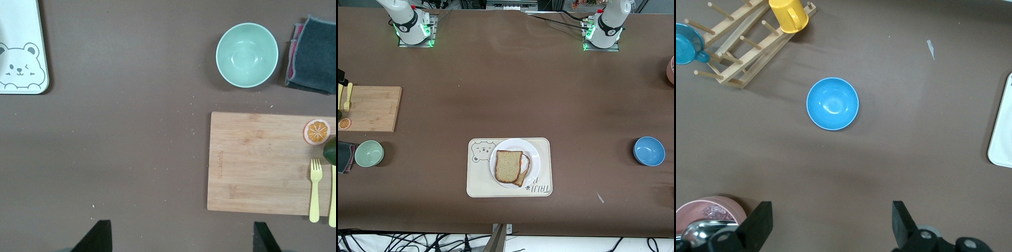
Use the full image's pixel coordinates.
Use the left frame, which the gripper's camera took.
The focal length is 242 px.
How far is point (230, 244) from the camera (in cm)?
61.5
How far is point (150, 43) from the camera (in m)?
0.516
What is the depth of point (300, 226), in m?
0.593
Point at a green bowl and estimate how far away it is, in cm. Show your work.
Location: (247, 55)
Edge pixels: (224, 78), (270, 32)
Span in pixels = √((270 - 224)² + (78 - 32)²) = 65 px
Real span ≈ 12.0 cm
Depth = focal length · real span / span in pixels = 242 · 12.0 / 65 = 44.7 cm
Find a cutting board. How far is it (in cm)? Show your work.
Location: (261, 163)
Edge pixels: (282, 213), (286, 115)
Span in pixels = √((286 - 282)² + (213 - 115)²) = 98 px
Real span ≈ 23.5 cm
Depth = focal length · real span / span in pixels = 242 · 23.5 / 98 = 58.0 cm
